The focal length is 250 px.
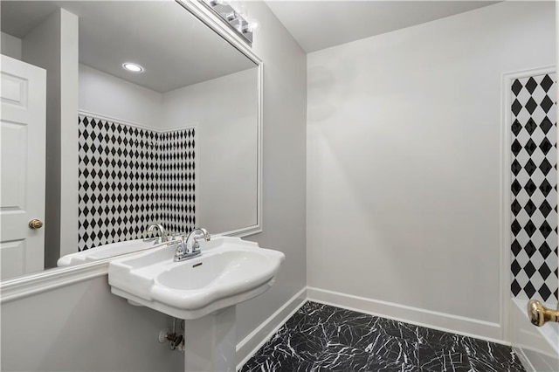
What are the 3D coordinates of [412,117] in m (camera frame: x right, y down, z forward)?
(1.16, -0.60, 2.19)

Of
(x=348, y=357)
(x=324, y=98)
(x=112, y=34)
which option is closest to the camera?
(x=112, y=34)

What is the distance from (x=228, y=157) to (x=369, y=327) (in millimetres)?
1795

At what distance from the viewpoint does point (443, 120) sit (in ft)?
6.83

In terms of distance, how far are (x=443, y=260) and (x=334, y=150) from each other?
1.34 meters

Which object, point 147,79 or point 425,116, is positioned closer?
point 147,79

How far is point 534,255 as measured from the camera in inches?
71.8

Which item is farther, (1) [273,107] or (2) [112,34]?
(1) [273,107]

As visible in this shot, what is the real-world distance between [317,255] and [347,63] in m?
1.94

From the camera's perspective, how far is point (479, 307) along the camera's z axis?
1.97 meters

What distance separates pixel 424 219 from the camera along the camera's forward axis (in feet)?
7.07

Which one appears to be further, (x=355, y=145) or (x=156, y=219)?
(x=355, y=145)

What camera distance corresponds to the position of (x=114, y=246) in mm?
1054

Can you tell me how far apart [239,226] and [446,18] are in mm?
2386

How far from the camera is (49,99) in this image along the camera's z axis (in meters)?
0.83

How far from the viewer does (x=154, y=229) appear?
3.93 feet

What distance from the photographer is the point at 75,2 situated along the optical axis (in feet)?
2.99

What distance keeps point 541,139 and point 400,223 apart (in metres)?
1.13

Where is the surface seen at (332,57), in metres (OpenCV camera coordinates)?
(0.53, -1.30, 2.53)

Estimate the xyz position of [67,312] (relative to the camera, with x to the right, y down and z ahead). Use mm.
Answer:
(-740, 441, 874)

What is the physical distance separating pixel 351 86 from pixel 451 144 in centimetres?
101

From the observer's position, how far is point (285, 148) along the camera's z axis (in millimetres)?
2246

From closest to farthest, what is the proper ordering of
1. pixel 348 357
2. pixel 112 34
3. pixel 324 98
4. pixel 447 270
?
1. pixel 112 34
2. pixel 348 357
3. pixel 447 270
4. pixel 324 98
